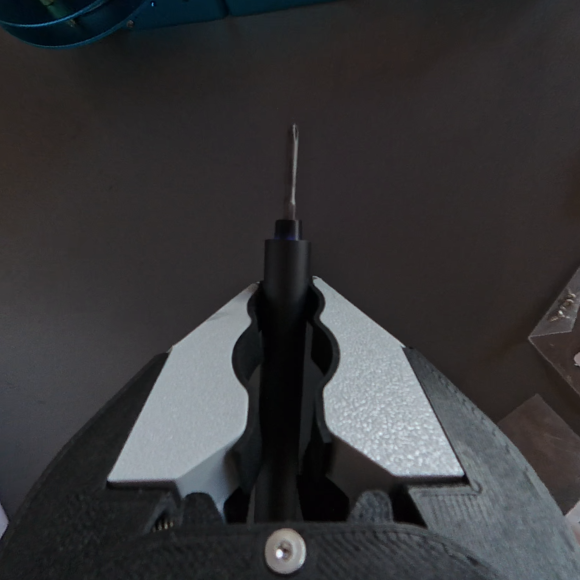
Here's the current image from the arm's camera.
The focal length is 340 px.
### In the actual world, pixel 333,52 is how far from pixel 428,150 in mm?
About 65 mm.

### how much farther is pixel 16,78 compared to pixel 171,405
I need it in mm.
About 129 mm.

### How far into the scene is pixel 144,397, counting from the camera in mm?
About 79 mm.

